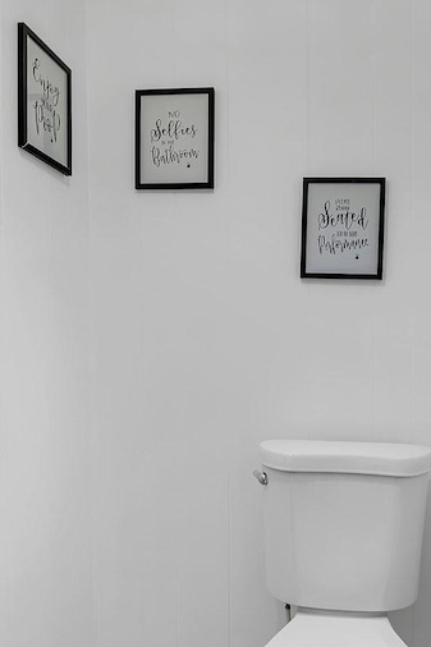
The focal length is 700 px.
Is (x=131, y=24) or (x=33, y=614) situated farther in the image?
(x=131, y=24)

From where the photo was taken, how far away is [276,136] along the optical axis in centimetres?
197

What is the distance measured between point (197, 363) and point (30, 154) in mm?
677

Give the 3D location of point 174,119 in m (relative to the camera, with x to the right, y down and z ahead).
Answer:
(-0.11, -0.55, 2.01)

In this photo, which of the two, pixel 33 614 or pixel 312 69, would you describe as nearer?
pixel 33 614

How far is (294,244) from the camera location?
194 centimetres

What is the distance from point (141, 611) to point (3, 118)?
4.37 ft

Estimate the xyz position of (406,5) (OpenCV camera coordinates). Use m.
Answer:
(0.51, -0.84, 1.91)

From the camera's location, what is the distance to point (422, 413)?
1.83 m

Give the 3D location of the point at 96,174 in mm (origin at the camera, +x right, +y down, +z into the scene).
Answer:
(-328, -412, 2065)

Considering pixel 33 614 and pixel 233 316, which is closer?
pixel 33 614

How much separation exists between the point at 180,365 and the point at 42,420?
16.6 inches

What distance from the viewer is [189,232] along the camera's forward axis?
2.00 m

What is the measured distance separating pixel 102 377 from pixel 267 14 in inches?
43.1

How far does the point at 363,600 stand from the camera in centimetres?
159

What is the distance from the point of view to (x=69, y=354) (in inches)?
75.1

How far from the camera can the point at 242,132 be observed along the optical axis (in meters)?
1.99

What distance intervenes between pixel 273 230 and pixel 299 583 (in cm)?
94

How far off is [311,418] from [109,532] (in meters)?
0.67

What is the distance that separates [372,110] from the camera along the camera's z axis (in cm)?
192

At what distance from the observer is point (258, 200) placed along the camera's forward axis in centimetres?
196
